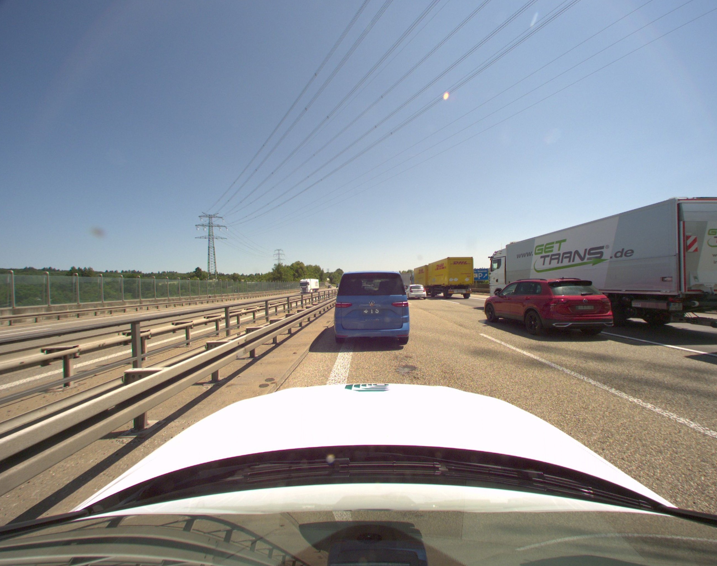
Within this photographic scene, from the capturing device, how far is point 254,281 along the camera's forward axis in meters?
58.6

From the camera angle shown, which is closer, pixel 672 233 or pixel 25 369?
pixel 25 369

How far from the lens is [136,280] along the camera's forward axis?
28.6 meters

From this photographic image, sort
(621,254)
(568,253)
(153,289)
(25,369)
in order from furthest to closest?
1. (153,289)
2. (568,253)
3. (621,254)
4. (25,369)

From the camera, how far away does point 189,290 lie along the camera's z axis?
36764 mm

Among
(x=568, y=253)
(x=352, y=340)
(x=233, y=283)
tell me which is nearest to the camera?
(x=352, y=340)

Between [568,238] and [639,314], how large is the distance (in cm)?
345

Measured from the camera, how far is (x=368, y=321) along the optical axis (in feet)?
20.8

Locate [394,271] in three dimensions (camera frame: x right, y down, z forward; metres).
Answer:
(0.92, -0.29, 6.80)

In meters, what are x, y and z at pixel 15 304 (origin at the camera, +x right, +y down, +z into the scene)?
(-23.16, 1.43, 18.63)

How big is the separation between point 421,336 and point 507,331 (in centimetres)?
292

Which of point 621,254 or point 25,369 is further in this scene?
point 621,254

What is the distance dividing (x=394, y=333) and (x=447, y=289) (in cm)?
2151

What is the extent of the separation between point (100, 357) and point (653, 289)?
47.7ft

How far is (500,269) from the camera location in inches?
621

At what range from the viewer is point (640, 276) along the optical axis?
768 centimetres

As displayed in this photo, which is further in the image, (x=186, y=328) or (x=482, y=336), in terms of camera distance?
(x=482, y=336)

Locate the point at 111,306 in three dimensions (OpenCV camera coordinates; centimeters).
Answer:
(-2286, 214, 2537)

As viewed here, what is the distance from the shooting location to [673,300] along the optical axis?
7.01m

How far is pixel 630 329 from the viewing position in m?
8.19

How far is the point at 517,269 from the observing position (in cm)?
1393

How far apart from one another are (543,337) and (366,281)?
521cm

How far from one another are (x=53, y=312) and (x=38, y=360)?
25483 mm
